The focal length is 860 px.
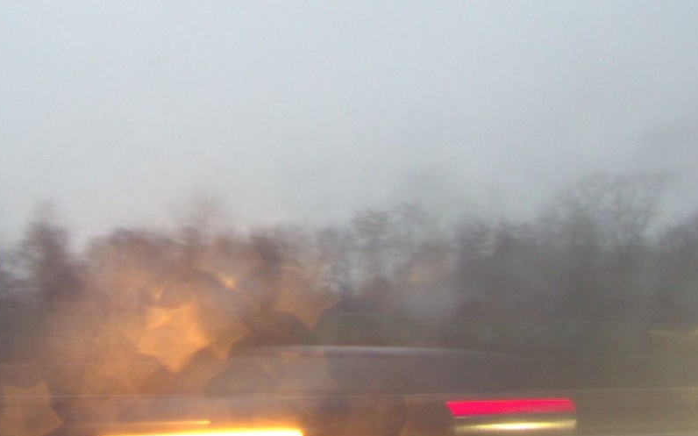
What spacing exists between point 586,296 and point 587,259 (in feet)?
5.18

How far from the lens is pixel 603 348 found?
17436 millimetres

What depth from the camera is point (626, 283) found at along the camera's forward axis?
124ft

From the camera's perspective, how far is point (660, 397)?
1857cm

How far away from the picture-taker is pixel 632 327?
18.1m

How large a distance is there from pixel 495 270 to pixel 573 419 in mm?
28344

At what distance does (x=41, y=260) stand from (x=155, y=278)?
5.93 m

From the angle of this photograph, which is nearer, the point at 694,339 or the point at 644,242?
the point at 694,339

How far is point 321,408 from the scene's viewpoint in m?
7.68

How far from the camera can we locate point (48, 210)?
39.7m

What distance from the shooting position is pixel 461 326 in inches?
597

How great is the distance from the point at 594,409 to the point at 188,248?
2515cm

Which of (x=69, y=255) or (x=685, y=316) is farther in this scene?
(x=69, y=255)

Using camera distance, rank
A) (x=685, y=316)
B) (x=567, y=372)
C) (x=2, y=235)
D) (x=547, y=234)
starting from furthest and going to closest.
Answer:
(x=547, y=234)
(x=2, y=235)
(x=685, y=316)
(x=567, y=372)

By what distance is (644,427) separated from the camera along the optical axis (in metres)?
15.8

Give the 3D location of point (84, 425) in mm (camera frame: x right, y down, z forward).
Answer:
(-3535, 2670, 11077)

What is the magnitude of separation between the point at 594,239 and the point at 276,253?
13.6 meters

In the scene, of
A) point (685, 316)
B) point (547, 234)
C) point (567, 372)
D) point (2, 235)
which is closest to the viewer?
point (567, 372)

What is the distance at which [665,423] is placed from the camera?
53.5 ft

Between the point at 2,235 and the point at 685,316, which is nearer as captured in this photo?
the point at 685,316

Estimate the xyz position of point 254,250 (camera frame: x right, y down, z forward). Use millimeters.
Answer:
(-4490, 1435, 41067)

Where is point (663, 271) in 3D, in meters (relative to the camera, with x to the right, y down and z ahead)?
(13.18, 2.41, 41.11)

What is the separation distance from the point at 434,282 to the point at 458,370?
3276cm
